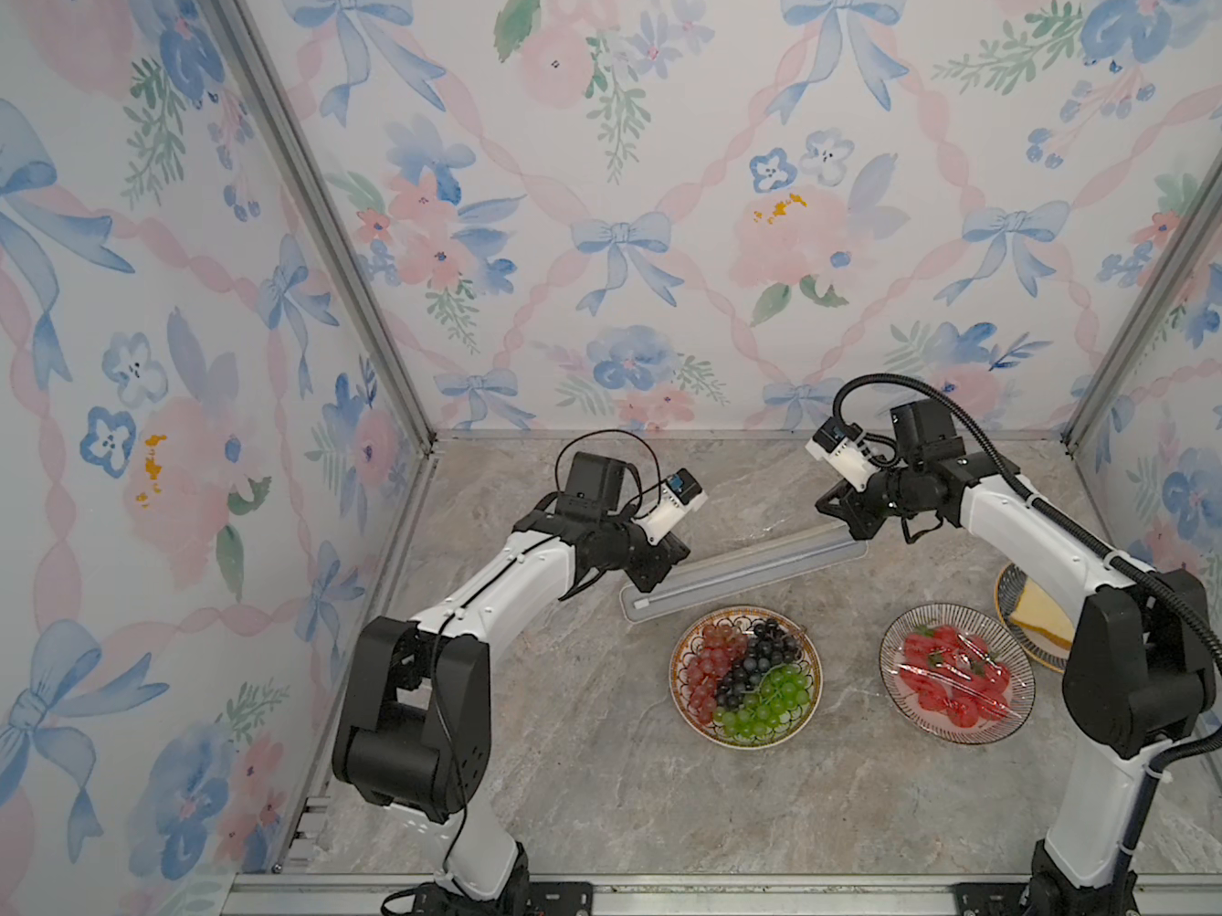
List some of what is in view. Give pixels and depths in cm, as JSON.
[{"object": "round plate with grapes", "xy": [741, 670], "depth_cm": 90.1}, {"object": "mixed colour grapes", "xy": [738, 670], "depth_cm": 90.2}]
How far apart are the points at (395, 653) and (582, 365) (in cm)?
76.2
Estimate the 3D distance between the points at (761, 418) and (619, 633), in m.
0.489
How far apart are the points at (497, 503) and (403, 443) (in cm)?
23.8
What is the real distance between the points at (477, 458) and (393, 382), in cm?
18.3
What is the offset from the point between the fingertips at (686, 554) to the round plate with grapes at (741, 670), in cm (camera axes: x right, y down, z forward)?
7.3, 15.2, -1.4
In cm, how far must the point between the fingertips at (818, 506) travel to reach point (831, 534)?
6.0
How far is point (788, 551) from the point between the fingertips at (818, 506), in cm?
8.0
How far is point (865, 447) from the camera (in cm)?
82.4
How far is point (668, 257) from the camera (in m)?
1.006
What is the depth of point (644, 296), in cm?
105.8
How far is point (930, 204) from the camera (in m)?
0.948
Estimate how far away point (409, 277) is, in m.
1.024
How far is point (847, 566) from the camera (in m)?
1.061
